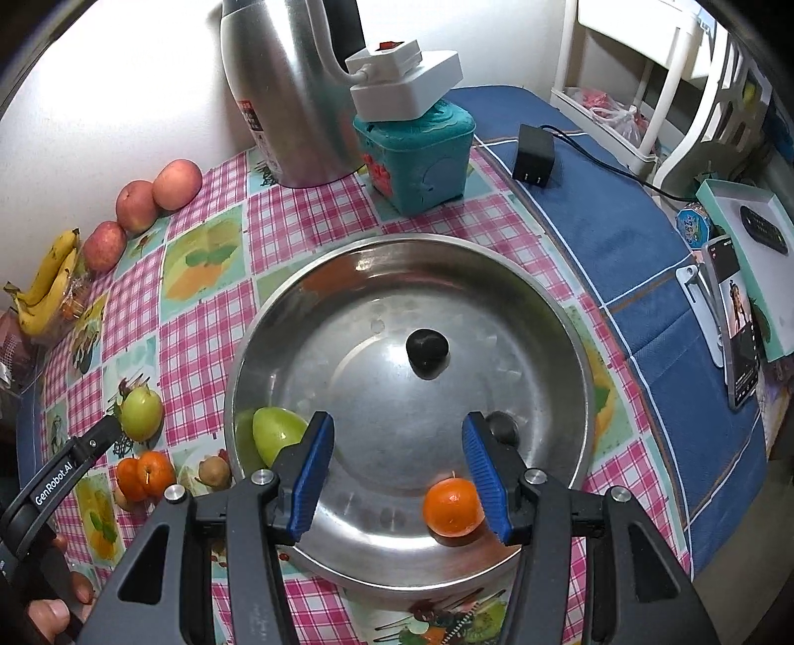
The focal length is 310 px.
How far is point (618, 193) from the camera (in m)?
0.251
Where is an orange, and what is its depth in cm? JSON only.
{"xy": [453, 506], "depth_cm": 14.7}
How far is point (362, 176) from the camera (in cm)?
28.6
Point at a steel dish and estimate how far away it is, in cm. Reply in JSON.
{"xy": [546, 318], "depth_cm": 18.3}
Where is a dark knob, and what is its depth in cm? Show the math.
Location: (427, 350)
Edges: (411, 365), (442, 334)
Apparent size = sqrt((442 - 411)^2 + (365 - 334)^2) = 44 px
True size ≈ 2.8 cm
Depth = focal length * true size / apparent size = 310 * 2.8 / 44 = 19.7 cm
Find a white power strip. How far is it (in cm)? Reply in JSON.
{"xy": [405, 82], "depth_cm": 14.1}
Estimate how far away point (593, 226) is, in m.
0.237
